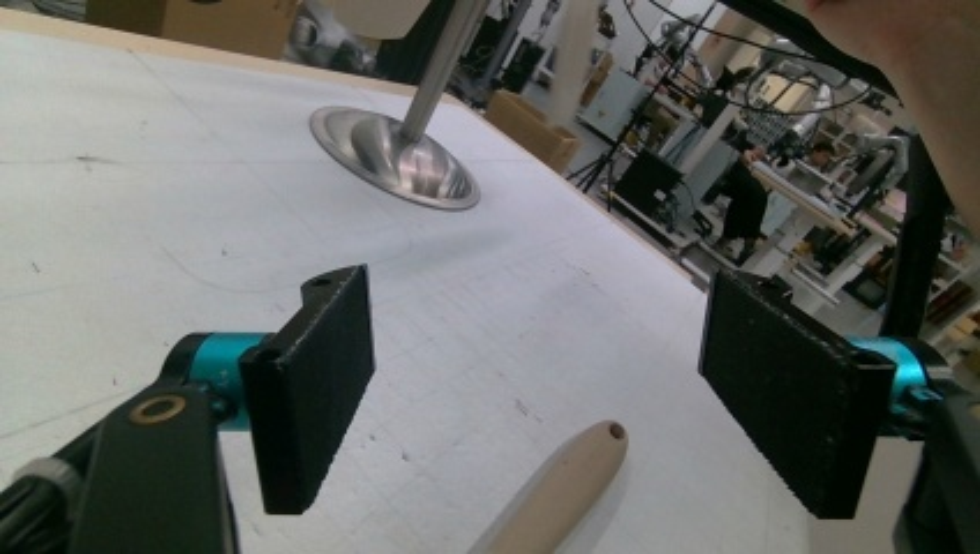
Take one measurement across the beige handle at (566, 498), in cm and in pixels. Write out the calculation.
Physical size ≈ 2.2 cm
Endpoints: (541, 478), (586, 514)
Size in pixels = sqrt((586 - 541)^2 + (514 - 478)^2) = 58 px
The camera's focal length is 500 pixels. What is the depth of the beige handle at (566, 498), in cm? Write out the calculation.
Distance = focal length * physical size / size in pixels = 500 * 2.2 / 58 = 19.0 cm
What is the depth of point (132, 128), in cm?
26.4
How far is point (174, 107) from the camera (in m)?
0.30
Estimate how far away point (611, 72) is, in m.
4.61
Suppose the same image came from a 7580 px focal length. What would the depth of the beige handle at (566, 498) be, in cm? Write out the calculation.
Distance = focal length * physical size / size in pixels = 7580 * 2.2 / 58 = 287.5 cm
